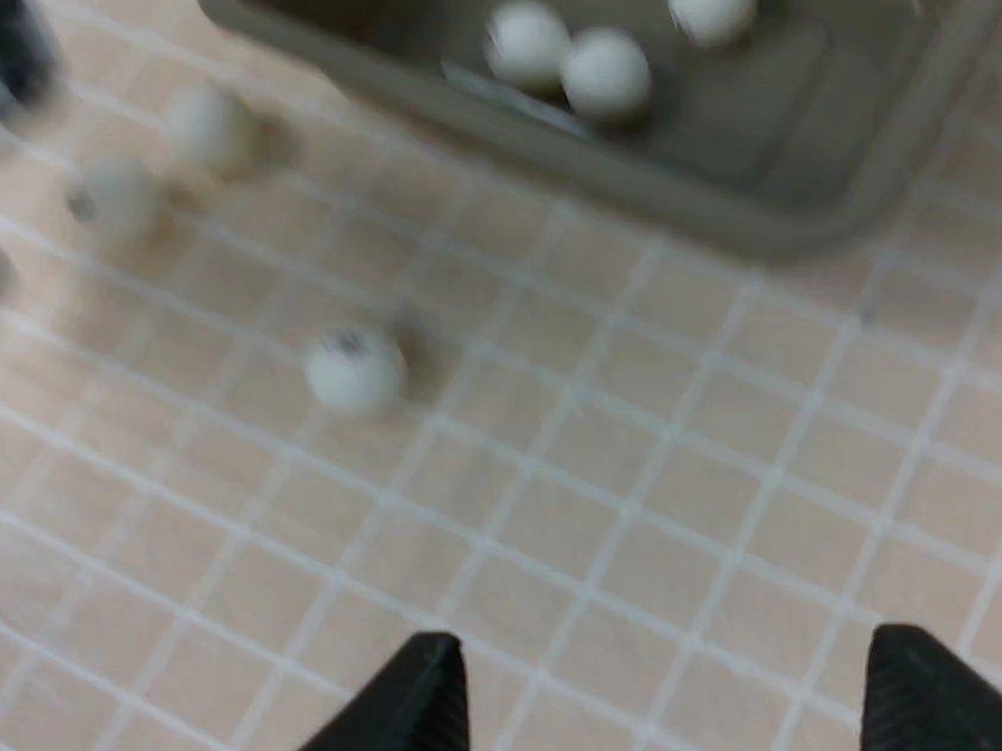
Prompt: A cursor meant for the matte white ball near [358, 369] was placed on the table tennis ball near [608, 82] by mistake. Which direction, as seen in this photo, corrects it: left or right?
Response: left

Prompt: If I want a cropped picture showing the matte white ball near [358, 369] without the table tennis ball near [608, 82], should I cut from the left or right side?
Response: right

